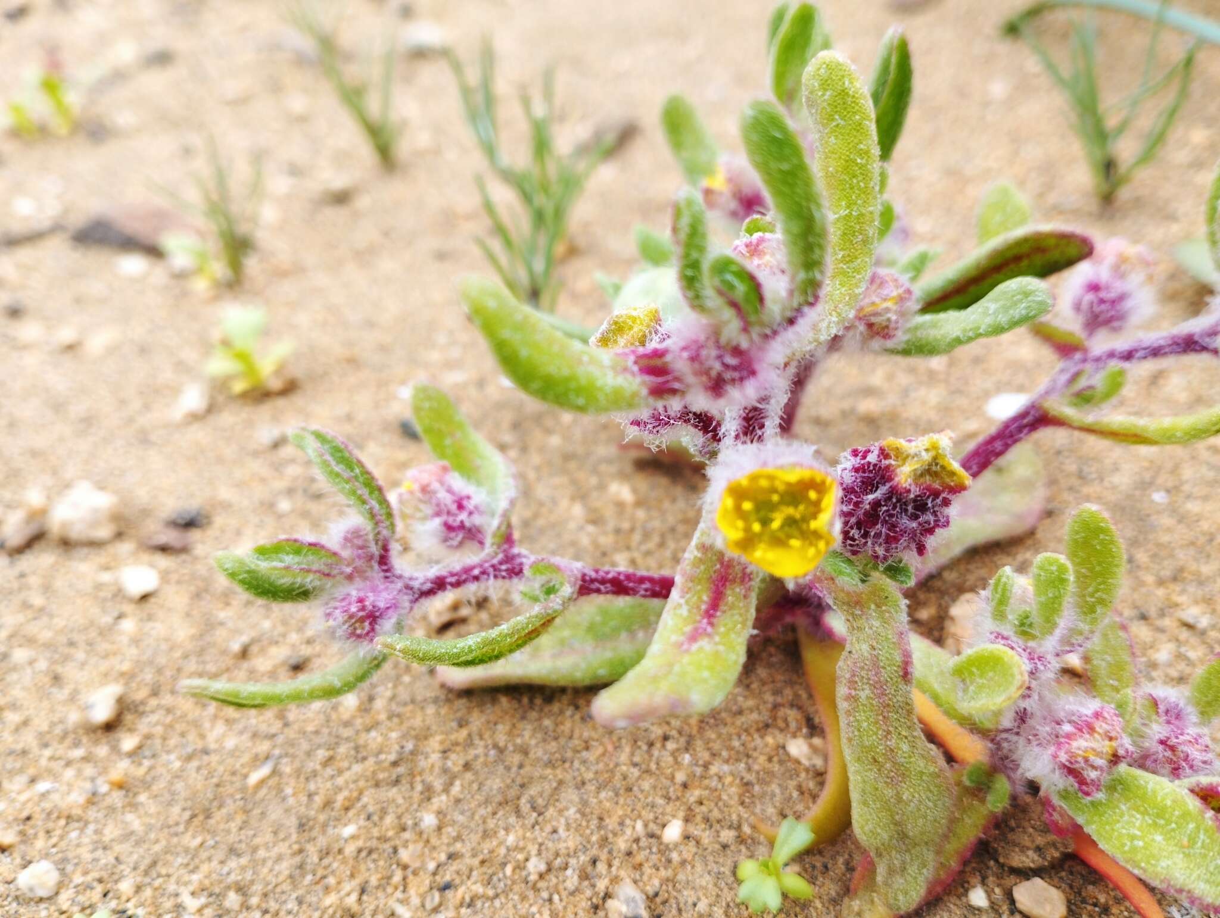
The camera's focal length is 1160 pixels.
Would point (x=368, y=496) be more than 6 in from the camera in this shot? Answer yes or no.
no
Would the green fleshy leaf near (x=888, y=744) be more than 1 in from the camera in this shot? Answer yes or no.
yes
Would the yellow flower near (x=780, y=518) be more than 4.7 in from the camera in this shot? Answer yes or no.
no
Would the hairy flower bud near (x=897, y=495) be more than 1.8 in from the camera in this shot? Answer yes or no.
yes
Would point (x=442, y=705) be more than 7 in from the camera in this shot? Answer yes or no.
no
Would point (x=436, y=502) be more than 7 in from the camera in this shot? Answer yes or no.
no
